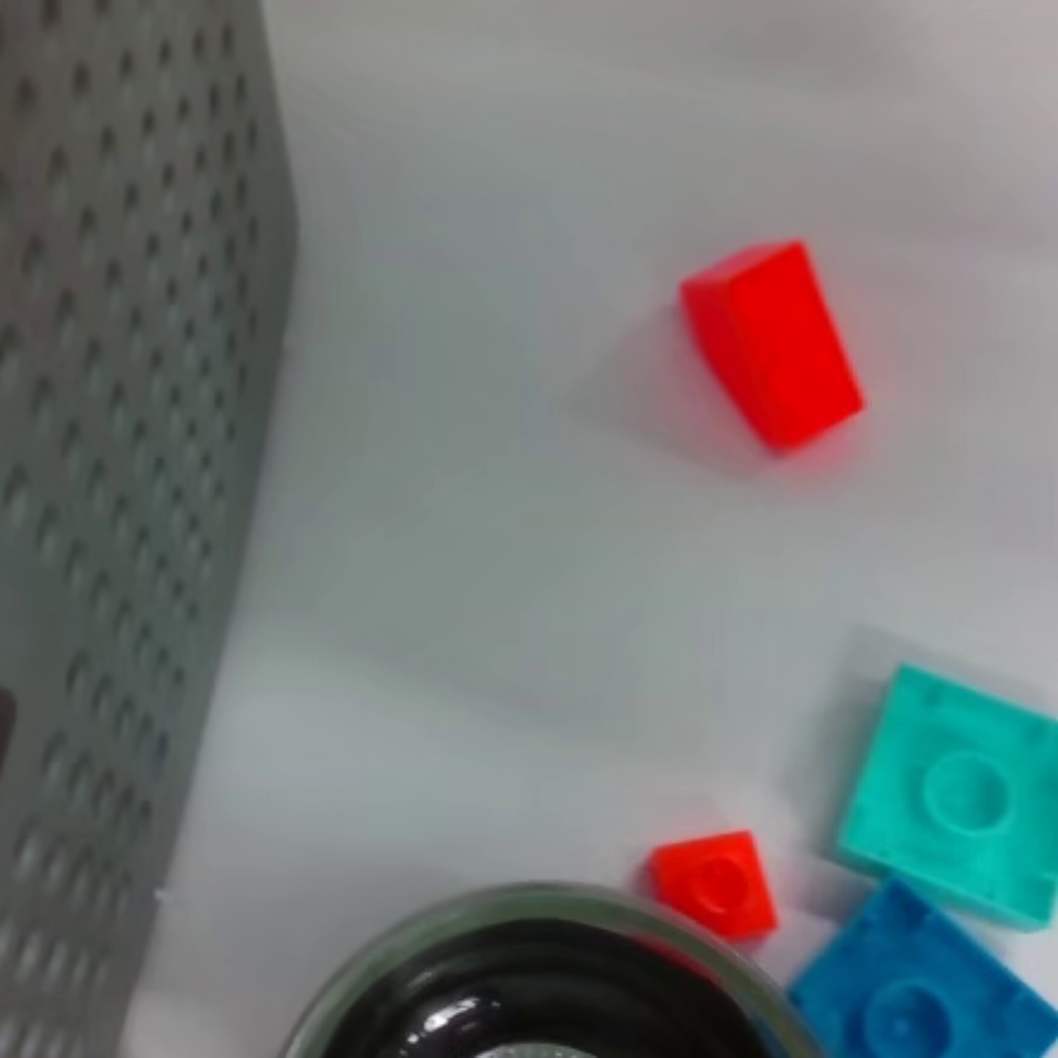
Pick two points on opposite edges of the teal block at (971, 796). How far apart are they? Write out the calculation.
Real size ≈ 3.2 cm
Edge pixels: (938, 890), (1006, 702)
Size in the image = sqrt((1006 - 938)^2 + (890 - 702)^2) = 200 px
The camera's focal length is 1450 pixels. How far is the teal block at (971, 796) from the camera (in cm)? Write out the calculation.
Distance = focal length * real size / size in the image = 1450 * 3.2 / 200 = 23.2 cm
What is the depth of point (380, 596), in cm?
25.1
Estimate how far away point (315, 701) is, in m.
0.25
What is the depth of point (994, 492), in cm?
24.8
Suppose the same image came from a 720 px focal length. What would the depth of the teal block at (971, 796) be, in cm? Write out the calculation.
Distance = focal length * real size / size in the image = 720 * 3.2 / 200 = 11.5 cm
